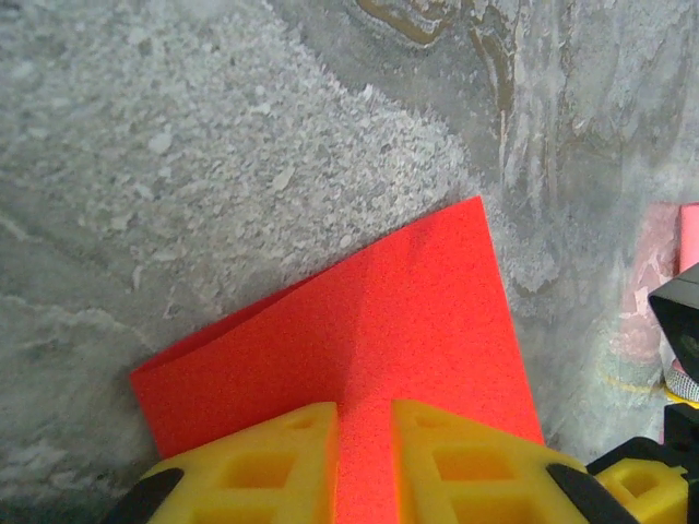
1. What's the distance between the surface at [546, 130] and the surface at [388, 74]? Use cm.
8.5
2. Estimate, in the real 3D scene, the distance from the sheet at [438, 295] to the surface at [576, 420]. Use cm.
15.4
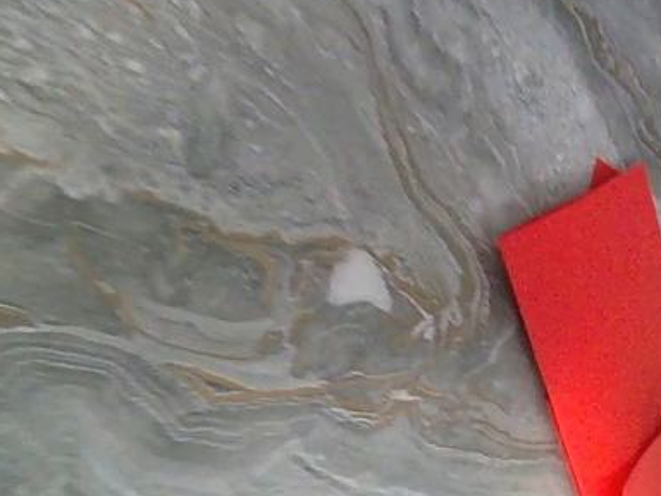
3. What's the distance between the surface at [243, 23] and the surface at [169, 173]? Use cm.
4.9
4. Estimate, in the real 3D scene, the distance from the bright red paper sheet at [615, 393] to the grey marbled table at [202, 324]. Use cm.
16.3
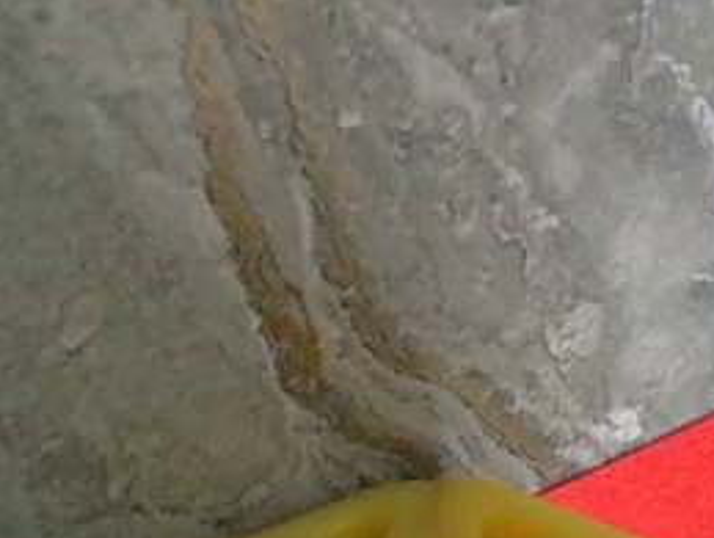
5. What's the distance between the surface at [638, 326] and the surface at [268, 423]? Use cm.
3.9
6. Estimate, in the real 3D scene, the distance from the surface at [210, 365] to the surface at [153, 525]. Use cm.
1.3
